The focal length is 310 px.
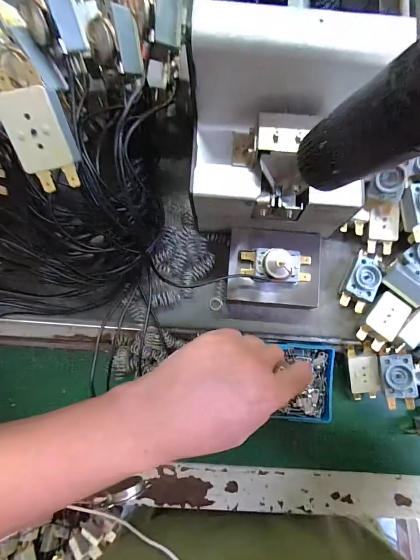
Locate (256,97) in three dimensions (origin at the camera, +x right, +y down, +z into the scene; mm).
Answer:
(32, -123, 215)

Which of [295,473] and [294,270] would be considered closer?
[294,270]

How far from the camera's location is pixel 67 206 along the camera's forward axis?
0.814 ft

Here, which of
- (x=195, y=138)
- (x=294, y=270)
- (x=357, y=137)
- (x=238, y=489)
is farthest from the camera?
(x=238, y=489)

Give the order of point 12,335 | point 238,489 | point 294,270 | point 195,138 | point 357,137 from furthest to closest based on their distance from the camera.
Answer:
1. point 12,335
2. point 238,489
3. point 294,270
4. point 195,138
5. point 357,137

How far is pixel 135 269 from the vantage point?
0.929 feet

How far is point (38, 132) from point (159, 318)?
165 mm

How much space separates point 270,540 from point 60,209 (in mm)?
348

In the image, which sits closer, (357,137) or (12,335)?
(357,137)

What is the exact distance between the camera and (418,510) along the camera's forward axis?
0.930 ft

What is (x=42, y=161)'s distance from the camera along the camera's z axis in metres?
0.19

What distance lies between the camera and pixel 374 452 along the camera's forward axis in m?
0.30

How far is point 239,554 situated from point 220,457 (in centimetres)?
8.3

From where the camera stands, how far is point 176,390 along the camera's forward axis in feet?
0.67

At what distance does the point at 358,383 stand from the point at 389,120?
249mm

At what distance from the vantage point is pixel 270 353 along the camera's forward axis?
0.25 meters

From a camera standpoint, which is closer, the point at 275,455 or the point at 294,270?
the point at 294,270

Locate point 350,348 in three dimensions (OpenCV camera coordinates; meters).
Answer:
(0.137, 0.067, 0.293)

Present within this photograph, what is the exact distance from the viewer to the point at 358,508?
28.6cm

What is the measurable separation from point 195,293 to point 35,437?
0.524ft

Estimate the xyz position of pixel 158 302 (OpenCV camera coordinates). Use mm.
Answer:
(-46, 21, 287)

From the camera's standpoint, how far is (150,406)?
0.650 feet

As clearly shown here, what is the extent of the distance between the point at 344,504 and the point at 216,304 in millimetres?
229
